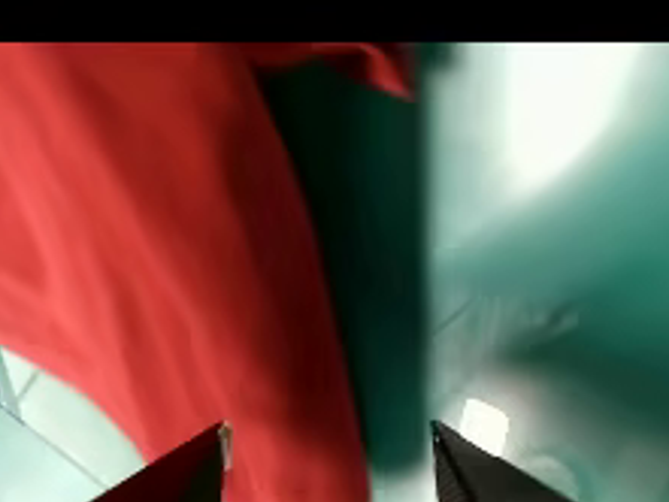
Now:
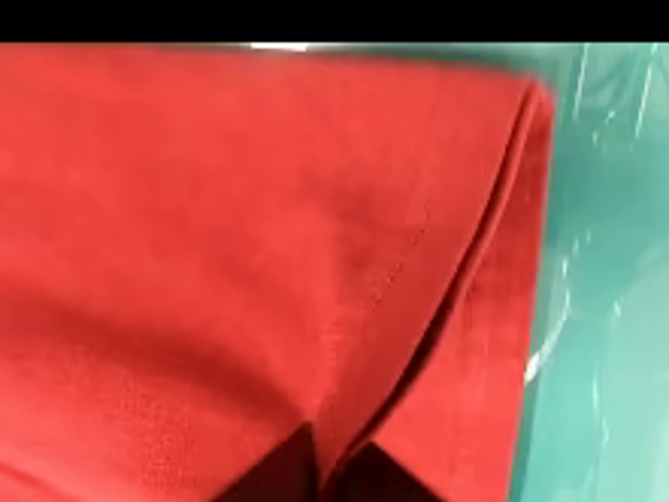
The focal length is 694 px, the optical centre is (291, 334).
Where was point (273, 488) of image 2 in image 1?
on the gripper
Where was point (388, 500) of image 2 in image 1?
on the gripper
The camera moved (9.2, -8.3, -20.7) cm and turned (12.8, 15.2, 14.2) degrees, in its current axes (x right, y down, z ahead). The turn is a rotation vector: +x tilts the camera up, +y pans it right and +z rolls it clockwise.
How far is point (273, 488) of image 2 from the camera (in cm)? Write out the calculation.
Match in image 1: it moves with the camera, so can't triangulate
Estimated depth ≈ 12.7 cm
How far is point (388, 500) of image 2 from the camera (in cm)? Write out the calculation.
Match in image 1: it moves with the camera, so can't triangulate
Estimated depth ≈ 12.0 cm
